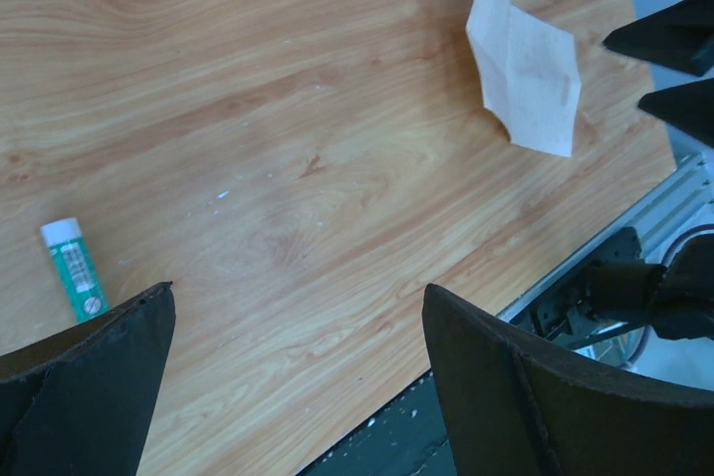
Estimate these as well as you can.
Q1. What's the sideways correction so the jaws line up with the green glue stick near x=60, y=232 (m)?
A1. About 0.135m to the left.

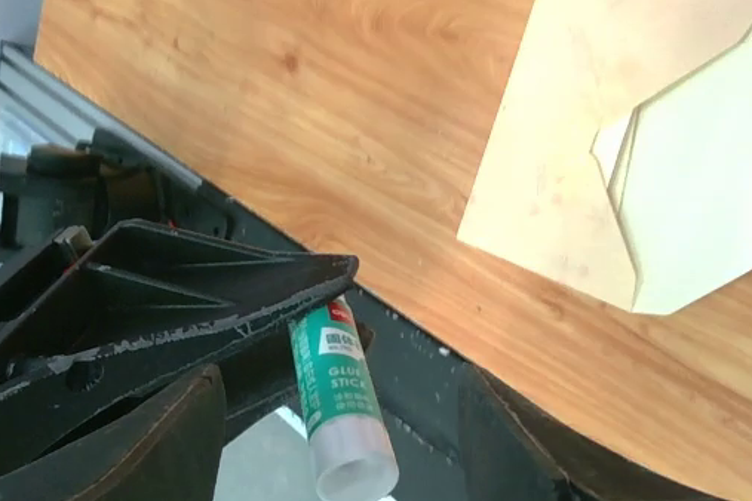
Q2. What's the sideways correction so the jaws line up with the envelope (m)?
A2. About 0.172m to the right.

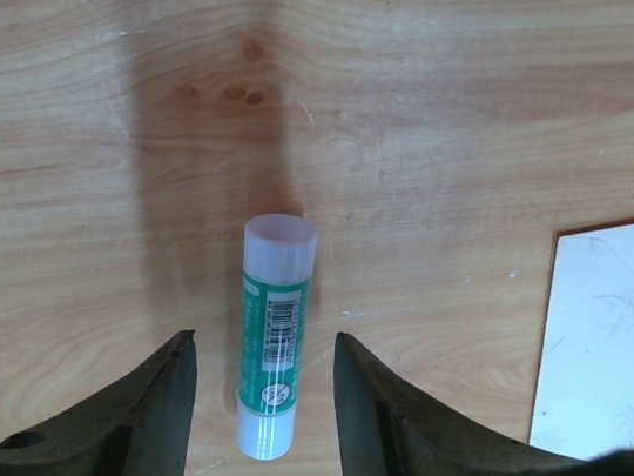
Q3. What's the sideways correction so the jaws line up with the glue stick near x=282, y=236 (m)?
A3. About 0.005m to the right.

